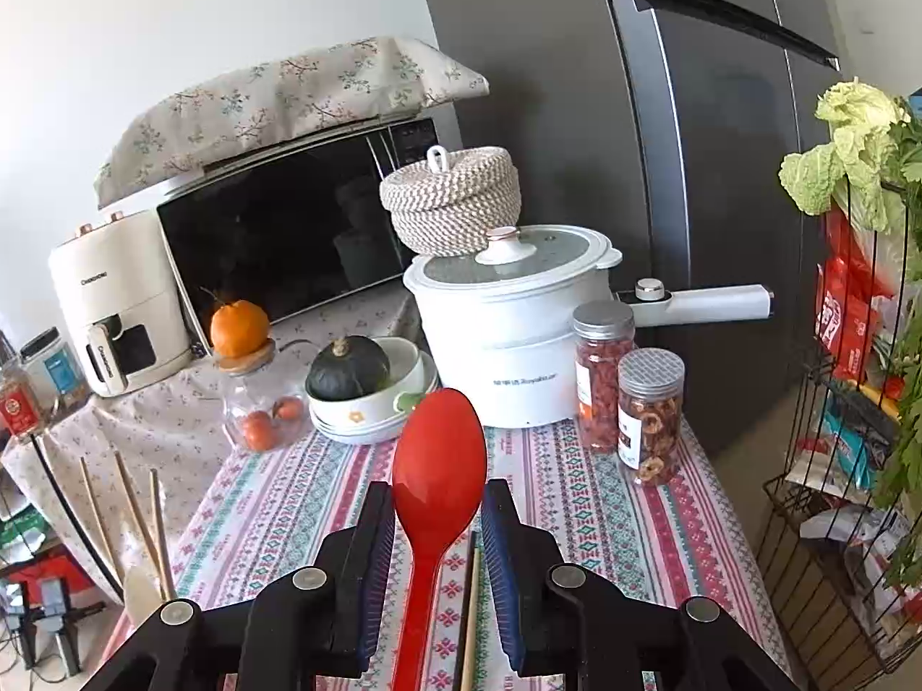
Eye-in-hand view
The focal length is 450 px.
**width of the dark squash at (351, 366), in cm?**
I'd put it at 10.1cm.

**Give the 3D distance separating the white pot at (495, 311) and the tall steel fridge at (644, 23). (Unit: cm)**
I get 41.6cm.

